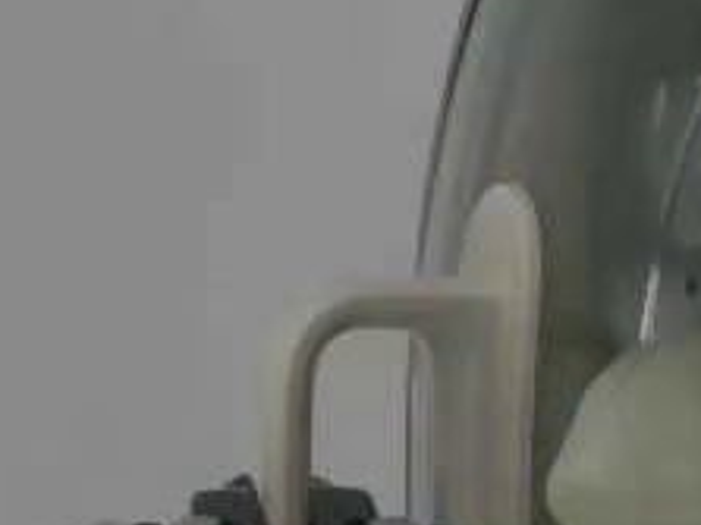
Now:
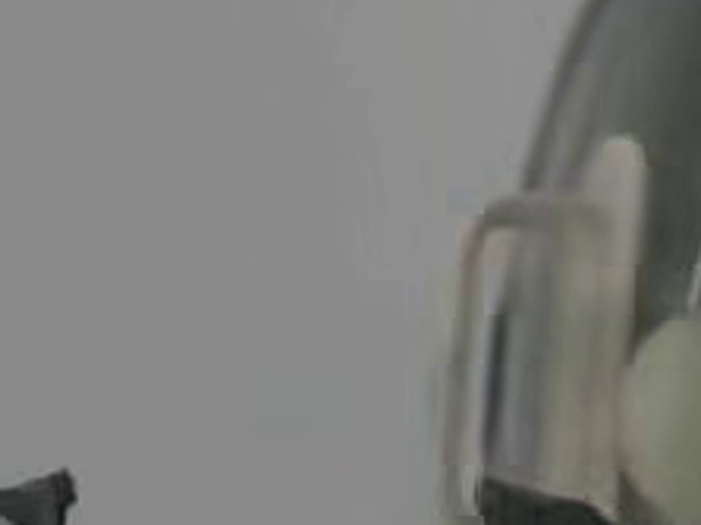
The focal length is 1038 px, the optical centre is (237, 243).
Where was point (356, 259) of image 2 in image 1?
[256, 264]
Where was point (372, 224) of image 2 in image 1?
[269, 222]
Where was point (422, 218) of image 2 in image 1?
[326, 208]
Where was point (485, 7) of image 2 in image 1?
out of view
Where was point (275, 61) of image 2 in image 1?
[133, 45]
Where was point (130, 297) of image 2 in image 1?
out of view
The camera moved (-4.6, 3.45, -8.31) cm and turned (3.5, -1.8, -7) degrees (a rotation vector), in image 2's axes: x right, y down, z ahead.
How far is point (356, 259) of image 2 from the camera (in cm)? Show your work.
In image 1: (256, 264)
Lens distortion: small
Corrected for the turn = (256, 264) rotated by (-3.5, 1.8, 7) degrees = (282, 332)
Disparity in x = 282 − 356 = -74 px
Pixels from centre = 282 − 237 = 45 px
Depth = (focal length × move right − pixels from centre × move ahead) / disparity = (1038 × (-4.6) − 45 × (-8.31)) / (-74) = (-4774.8 − (-373.95)) / (-74) = -4400.85 / (-74) = 59.5 cm
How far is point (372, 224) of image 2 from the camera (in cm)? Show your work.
In image 1: (269, 222)
Lens distortion: small
Corrected for the turn = (269, 222) rotated by (-3.5, 1.8, 7) degrees = (300, 291)
Disparity in x = 300 − 372 = -72 px
Pixels from centre = 300 − 237 = 63 px
Depth = (focal length × move right − pixels from centre × move ahead) / disparity = (1038 × (-4.6) − 63 × (-8.31)) / (-72) = (-4774.8 − (-523.53)) / (-72) = -4251.27 / (-72) = 59.0 cm
